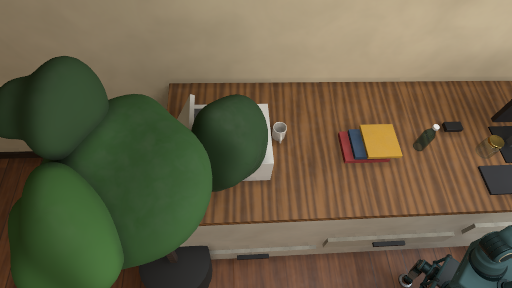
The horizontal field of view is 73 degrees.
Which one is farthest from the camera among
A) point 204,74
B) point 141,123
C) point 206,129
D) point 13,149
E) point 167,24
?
point 13,149

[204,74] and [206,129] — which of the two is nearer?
[206,129]

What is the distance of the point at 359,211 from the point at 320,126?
1.862ft

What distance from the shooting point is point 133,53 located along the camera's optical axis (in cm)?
199.4

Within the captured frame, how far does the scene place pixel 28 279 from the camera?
2.857ft

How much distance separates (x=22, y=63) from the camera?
2.003 metres

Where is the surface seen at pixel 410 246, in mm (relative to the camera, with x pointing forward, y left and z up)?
(2609, -1168, -775)

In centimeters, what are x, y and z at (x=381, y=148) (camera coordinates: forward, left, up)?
(196.9, -71.6, -2.6)

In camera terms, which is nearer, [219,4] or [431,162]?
[219,4]

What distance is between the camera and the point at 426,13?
1.889 metres

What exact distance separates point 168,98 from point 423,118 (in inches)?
64.18

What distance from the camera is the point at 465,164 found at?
205.7 cm

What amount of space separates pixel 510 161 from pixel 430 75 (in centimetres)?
71.7

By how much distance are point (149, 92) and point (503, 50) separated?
7.500 feet

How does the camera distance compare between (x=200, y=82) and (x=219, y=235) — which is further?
(x=200, y=82)

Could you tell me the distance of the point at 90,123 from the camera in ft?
3.267

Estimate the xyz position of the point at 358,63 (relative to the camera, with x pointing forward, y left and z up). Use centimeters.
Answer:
(219.1, -65.1, 51.1)

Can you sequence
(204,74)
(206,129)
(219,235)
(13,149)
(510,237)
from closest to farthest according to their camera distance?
(206,129) < (510,237) < (219,235) < (204,74) < (13,149)

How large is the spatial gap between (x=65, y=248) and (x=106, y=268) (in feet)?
0.352

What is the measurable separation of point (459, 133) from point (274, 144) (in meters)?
1.181

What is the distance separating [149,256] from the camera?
0.916 m

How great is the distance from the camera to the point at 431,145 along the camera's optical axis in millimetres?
2112

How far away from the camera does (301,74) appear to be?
2.244 metres
